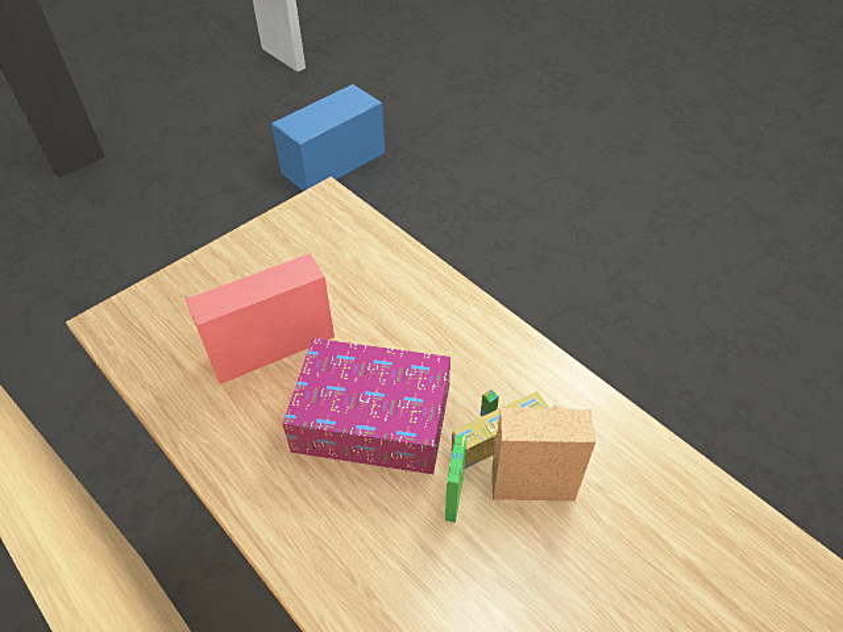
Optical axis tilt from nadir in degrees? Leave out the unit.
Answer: 40
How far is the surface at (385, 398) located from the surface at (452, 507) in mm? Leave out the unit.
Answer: 178
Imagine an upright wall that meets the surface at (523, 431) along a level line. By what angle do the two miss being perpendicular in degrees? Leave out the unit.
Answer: 0
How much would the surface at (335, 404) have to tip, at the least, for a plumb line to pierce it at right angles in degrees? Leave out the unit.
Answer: 0
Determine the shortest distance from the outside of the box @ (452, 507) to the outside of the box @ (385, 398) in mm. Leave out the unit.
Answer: 28
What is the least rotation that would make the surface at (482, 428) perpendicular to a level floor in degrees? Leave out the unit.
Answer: 90
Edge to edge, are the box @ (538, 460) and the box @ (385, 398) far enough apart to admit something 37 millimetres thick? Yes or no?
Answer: Yes
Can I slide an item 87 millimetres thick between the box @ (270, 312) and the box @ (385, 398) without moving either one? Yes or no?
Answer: No
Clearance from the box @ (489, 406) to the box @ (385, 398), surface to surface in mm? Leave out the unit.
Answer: 54
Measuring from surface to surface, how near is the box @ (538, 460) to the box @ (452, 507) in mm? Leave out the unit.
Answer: 40
